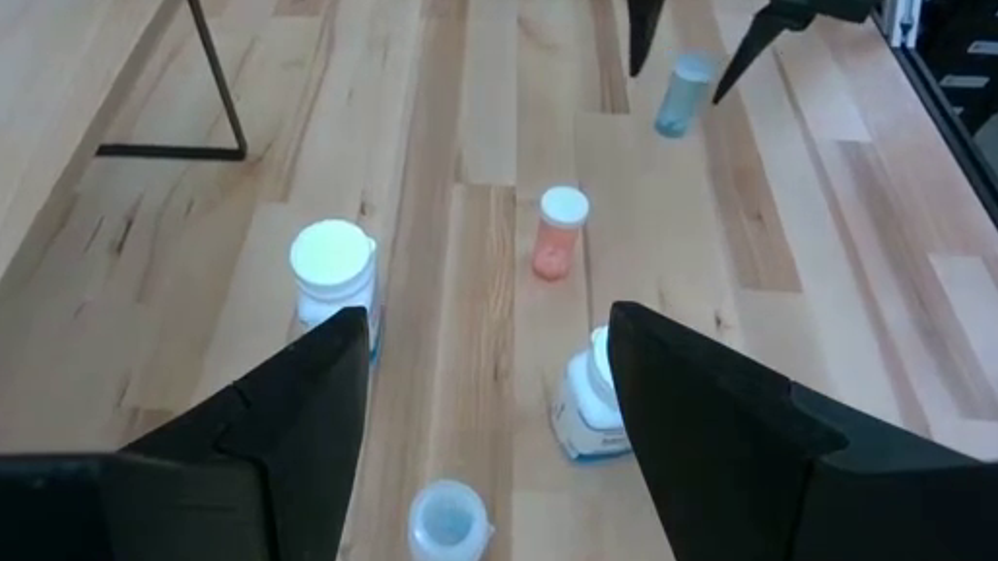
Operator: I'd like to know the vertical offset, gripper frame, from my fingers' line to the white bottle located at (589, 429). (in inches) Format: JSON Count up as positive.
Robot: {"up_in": -5}
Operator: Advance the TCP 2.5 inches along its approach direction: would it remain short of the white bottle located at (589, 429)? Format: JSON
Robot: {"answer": true}
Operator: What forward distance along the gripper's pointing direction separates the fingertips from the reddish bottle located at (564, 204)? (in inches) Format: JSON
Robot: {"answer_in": 9}
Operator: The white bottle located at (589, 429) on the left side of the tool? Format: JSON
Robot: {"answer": false}
